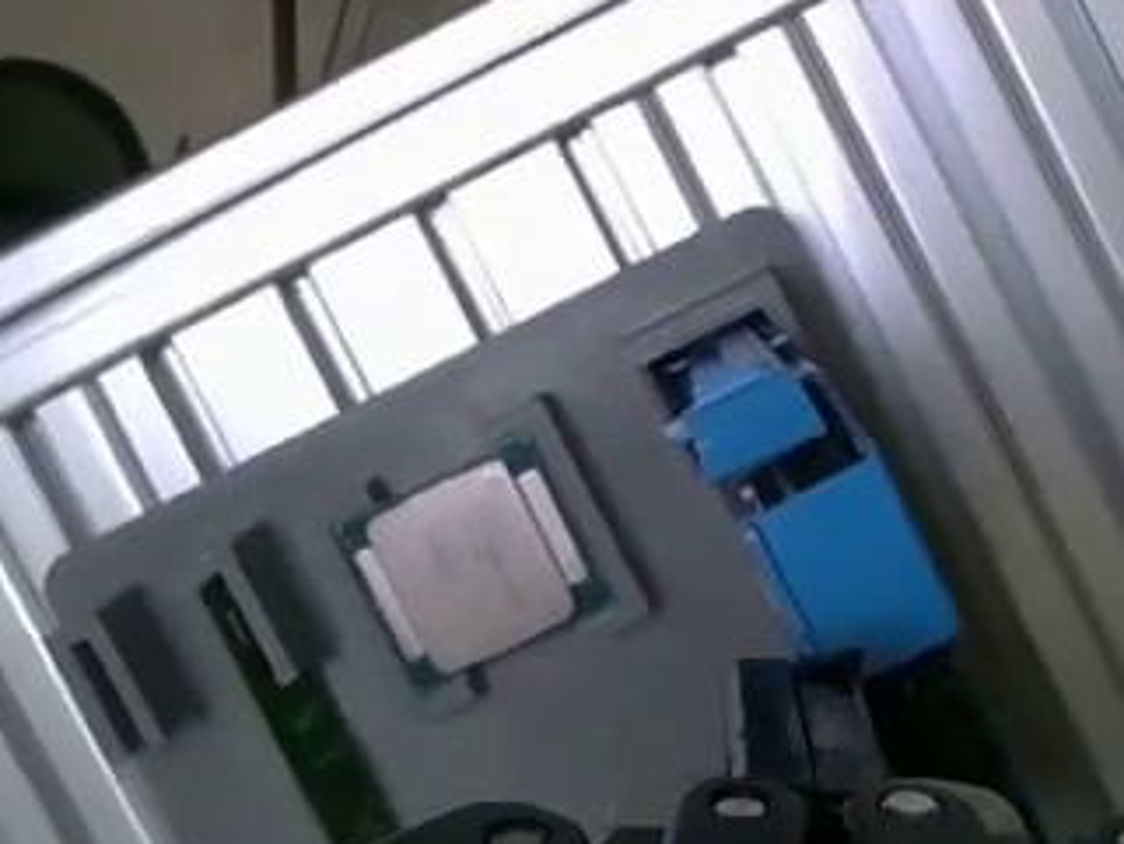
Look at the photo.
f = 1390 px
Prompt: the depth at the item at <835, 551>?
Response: 0.185 m

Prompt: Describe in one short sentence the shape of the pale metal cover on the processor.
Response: It is roughly square with rounded corners.

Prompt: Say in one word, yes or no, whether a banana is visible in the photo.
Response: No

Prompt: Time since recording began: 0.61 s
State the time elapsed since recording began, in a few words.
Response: 0.61 s

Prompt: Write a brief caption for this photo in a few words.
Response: Computer parts on a grey tray

